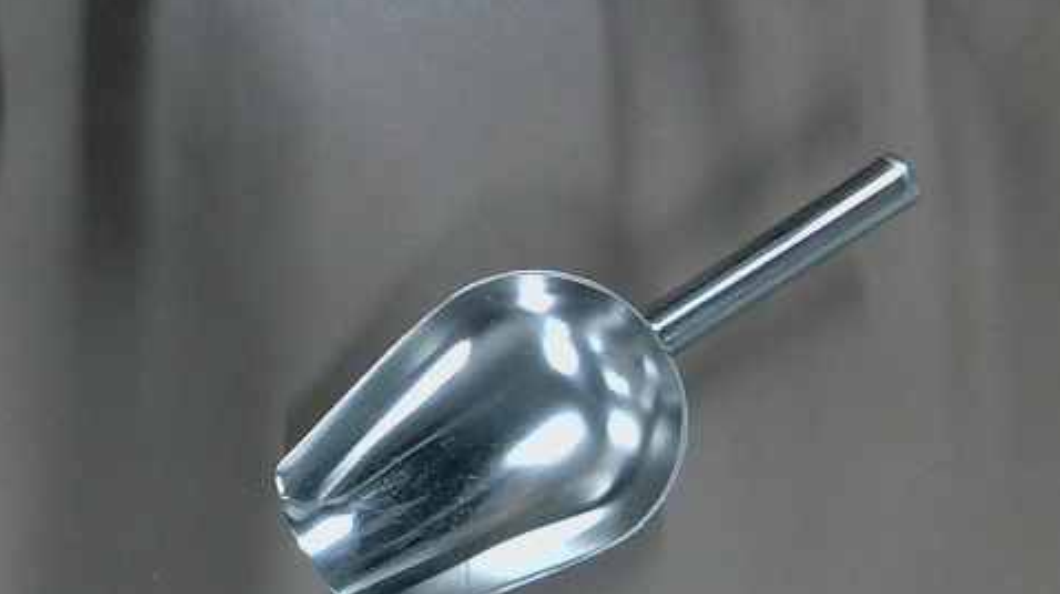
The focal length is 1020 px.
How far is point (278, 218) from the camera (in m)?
0.38
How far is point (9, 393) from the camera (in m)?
0.38
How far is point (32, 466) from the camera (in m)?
0.38
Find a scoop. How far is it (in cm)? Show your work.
Location: (486, 448)
Edge pixels: (569, 276), (663, 501)
Span in pixels = √((663 − 569)² + (501 − 276)²) = 244 px
Real span ≈ 7.9 cm
Depth = focal length × real span / span in pixels = 1020 × 7.9 / 244 = 33.0 cm
